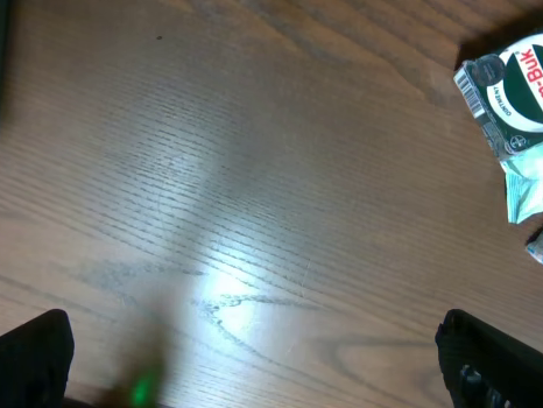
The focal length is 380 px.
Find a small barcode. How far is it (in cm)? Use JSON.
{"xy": [470, 92], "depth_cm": 23.0}
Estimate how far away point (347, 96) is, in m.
0.249
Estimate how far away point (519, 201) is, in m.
0.251
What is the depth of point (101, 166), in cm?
27.2
